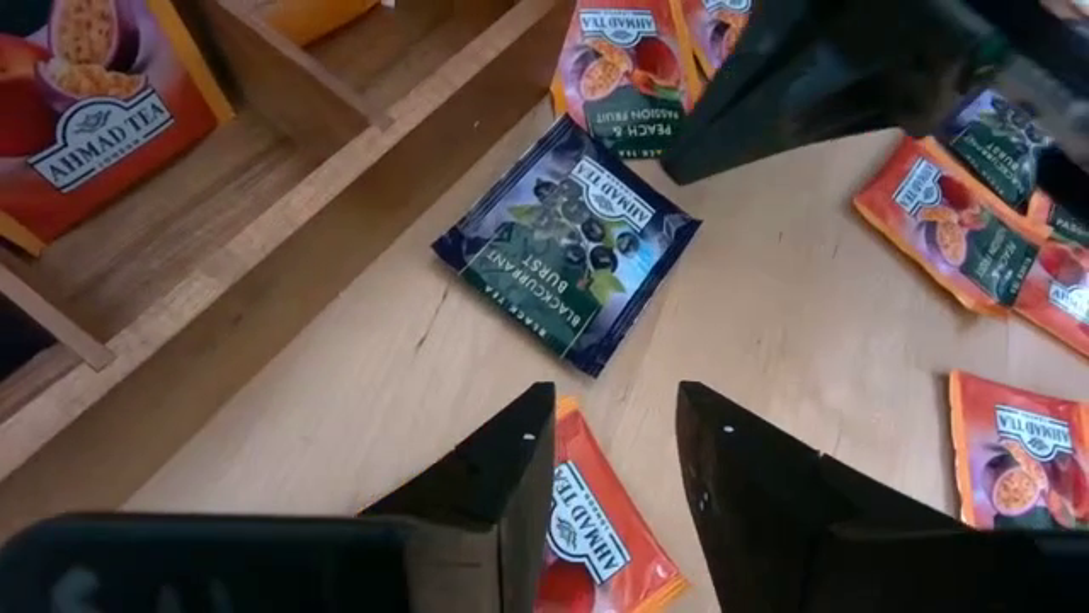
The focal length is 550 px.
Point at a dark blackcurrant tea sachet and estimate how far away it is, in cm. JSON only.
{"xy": [569, 256], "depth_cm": 18.1}
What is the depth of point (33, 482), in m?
0.099
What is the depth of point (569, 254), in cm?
18.1
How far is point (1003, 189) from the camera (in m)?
0.251
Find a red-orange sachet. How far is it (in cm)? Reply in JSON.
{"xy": [589, 530], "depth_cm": 15.3}
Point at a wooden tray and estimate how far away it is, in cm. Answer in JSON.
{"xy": [341, 188], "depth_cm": 12.4}
